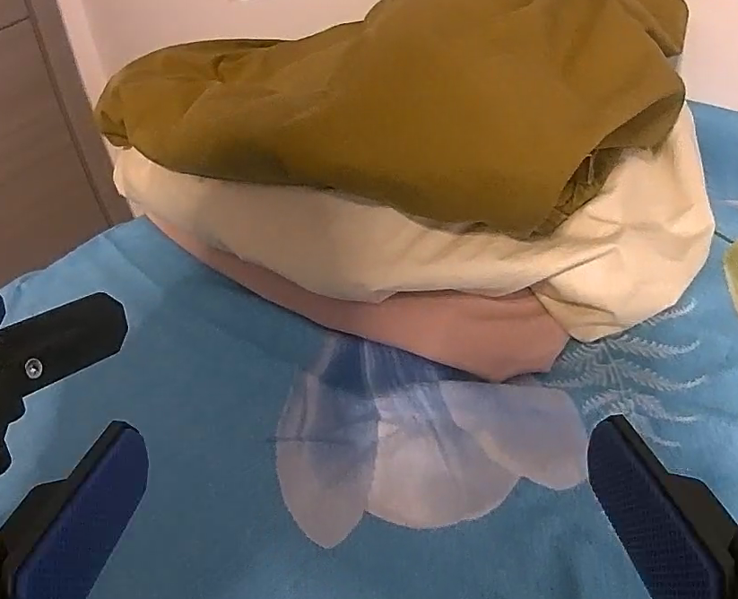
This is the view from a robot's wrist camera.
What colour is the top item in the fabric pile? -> The top item is olive-brown.
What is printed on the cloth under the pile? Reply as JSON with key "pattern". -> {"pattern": "large flower petals and fern-like leaves"}
Depth check: which is nearer the camera, the point at <287, 582> or the olive-brown garment at <410, 116>? Answer in a sentence. -> Comparing the point at <287, 582> with the olive-brown garment at <410, 116>, the nearer to the camera is the point at <287, 582>.
I'm checking: the point at <637, 163> further than 500 millimeters from the camera? True or false? -> False
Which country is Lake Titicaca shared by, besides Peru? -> Bolivia
Please give distance of the olive-brown garment at <410, 116> from the point at <446, 571>. Answer in a sentence. -> The 3D distance between the olive-brown garment at <410, 116> and the point at <446, 571> comes to 158 millimeters.
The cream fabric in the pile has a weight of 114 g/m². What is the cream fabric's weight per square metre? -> The cream fabric weighs 114 g/m².
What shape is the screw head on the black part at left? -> The screw head is round.
